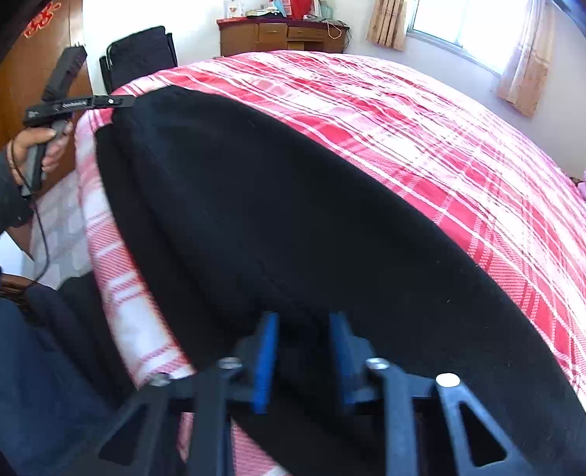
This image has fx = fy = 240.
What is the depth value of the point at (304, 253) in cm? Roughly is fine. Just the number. 14
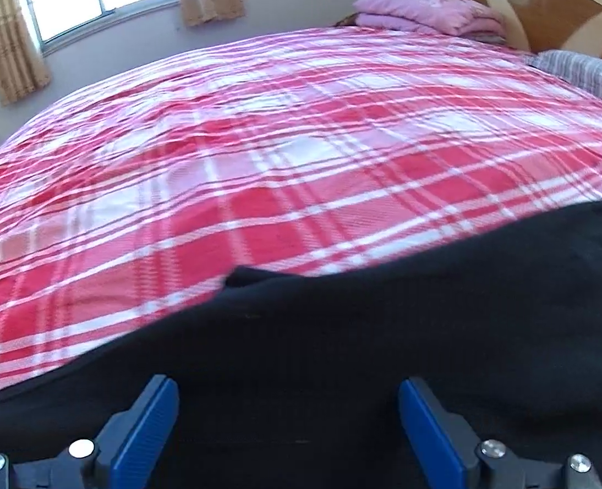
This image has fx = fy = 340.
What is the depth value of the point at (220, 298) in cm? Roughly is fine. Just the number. 13
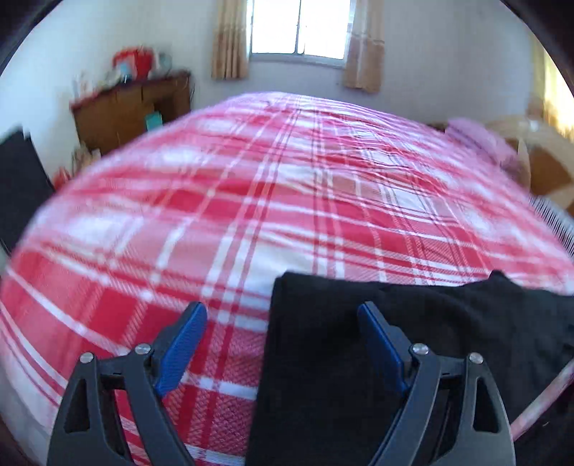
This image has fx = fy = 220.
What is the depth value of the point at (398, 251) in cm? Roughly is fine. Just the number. 18
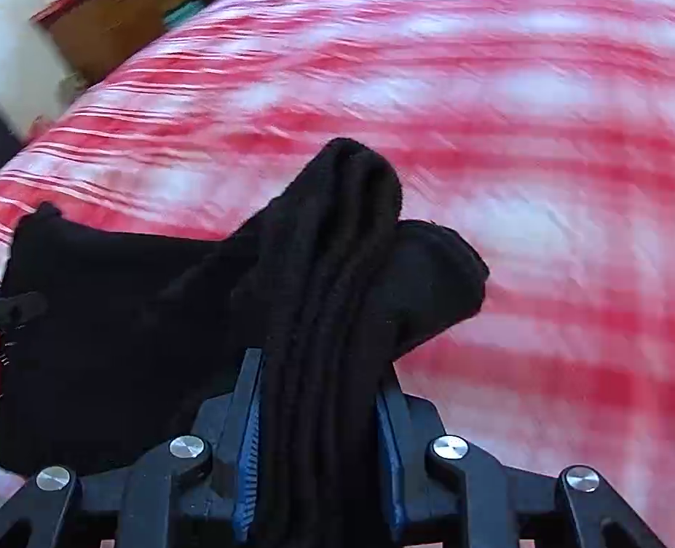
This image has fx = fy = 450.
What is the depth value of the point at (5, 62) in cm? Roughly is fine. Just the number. 152
